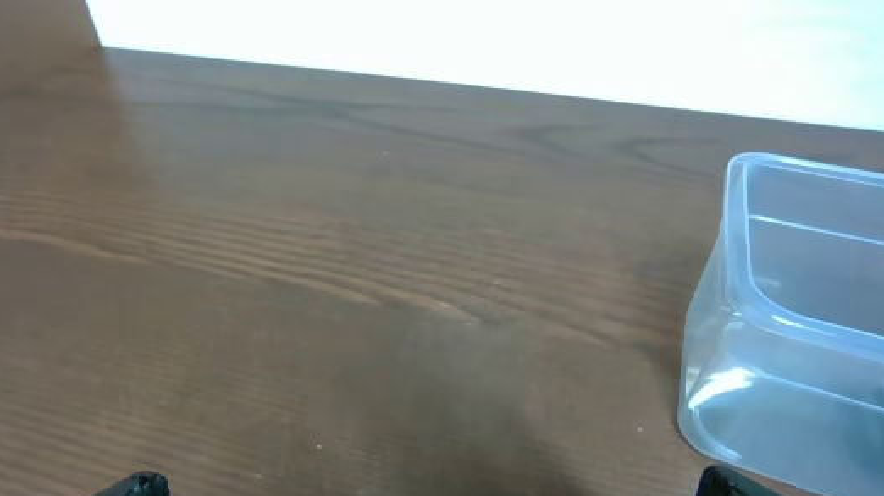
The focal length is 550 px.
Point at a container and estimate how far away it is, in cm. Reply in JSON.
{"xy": [813, 407], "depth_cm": 21.9}
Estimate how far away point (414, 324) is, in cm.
32.6
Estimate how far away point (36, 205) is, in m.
0.406
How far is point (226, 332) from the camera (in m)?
0.317
